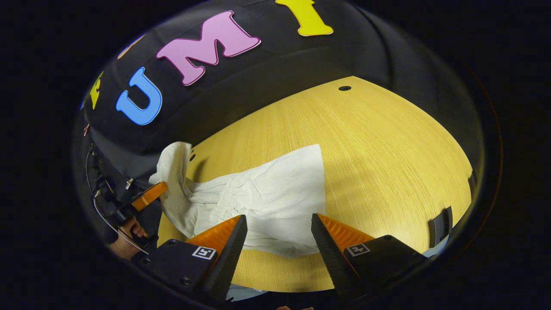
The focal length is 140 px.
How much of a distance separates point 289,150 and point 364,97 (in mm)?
343

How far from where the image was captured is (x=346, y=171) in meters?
0.24

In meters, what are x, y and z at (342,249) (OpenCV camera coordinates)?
(0.048, 0.074, 0.070)

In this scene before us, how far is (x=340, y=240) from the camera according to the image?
82mm

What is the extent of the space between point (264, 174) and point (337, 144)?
0.641 feet

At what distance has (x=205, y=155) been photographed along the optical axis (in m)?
0.65

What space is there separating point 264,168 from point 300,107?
1.062ft

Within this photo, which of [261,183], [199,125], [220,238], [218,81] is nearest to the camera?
[220,238]

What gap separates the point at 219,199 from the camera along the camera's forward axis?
33.7 cm

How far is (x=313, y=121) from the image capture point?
41.6 centimetres

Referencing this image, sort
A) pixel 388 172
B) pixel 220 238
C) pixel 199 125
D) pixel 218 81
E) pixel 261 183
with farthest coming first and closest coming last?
pixel 199 125
pixel 218 81
pixel 261 183
pixel 388 172
pixel 220 238

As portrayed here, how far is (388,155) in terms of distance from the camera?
20.9 centimetres

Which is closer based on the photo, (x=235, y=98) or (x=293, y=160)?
(x=293, y=160)

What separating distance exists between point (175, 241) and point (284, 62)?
0.66m

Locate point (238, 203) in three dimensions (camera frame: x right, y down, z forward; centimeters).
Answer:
(-9.0, 12.2, 30.3)

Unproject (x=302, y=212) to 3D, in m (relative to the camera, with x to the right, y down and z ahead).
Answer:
(0.046, 0.109, 0.226)

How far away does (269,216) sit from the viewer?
0.25 m

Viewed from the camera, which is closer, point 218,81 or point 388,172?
point 388,172

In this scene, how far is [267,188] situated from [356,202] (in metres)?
0.19

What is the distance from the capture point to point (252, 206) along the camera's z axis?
0.932 feet

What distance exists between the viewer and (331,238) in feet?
0.29

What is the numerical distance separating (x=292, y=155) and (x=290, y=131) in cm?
13.1

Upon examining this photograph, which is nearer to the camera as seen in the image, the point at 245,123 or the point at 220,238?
the point at 220,238
